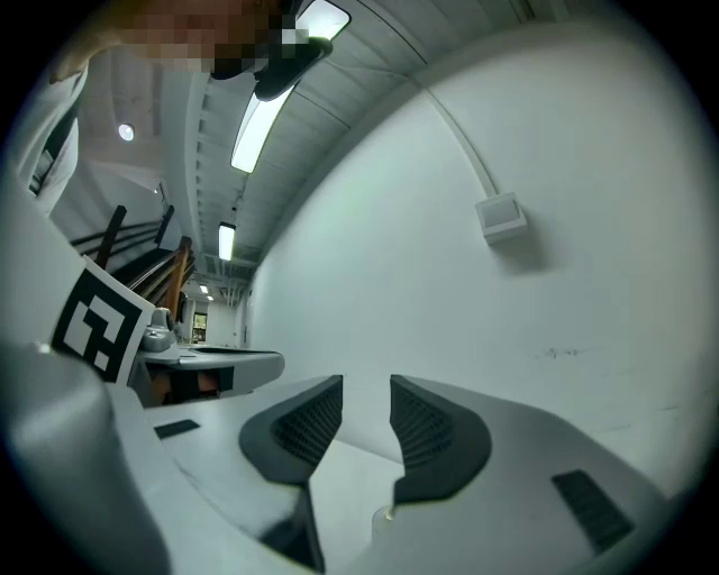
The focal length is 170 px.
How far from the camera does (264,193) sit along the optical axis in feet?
5.512

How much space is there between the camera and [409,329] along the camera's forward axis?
0.425 meters

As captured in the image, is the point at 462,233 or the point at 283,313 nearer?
the point at 462,233

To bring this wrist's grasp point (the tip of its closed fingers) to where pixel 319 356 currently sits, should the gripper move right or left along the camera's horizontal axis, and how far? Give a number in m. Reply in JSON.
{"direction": "left", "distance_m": 0.187}

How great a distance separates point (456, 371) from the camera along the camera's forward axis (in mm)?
318

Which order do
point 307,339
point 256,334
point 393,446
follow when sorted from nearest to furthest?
point 393,446 < point 307,339 < point 256,334

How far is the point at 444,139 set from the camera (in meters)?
0.418

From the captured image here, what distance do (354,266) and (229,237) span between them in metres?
2.224

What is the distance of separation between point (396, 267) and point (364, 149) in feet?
2.522

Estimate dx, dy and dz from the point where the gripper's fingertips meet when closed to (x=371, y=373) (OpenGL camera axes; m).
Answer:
(0.033, -0.204, -0.384)

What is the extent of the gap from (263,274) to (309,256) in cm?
158.7

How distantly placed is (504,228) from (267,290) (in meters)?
2.016

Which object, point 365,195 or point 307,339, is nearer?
point 365,195

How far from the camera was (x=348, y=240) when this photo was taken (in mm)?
707

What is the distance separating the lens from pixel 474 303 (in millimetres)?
320

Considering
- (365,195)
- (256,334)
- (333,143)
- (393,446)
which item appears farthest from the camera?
(256,334)

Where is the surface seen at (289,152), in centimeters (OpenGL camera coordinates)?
(-66.3, 124.2, -121.9)

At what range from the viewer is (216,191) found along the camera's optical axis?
1.492m

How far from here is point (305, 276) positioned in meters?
1.000

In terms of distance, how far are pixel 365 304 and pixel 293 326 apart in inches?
25.78

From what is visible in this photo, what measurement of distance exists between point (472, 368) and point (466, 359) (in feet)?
0.072

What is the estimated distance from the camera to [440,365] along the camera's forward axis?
34.7 cm

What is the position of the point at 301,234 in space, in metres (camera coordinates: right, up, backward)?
(-0.463, 0.420, -1.213)

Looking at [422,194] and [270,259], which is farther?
[270,259]

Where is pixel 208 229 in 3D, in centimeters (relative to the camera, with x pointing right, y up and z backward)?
(-257.5, 100.1, -217.4)

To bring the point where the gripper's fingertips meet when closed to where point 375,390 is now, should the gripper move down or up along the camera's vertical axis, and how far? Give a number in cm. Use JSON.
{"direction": "down", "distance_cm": 24.9}

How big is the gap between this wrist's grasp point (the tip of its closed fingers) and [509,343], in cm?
32.5
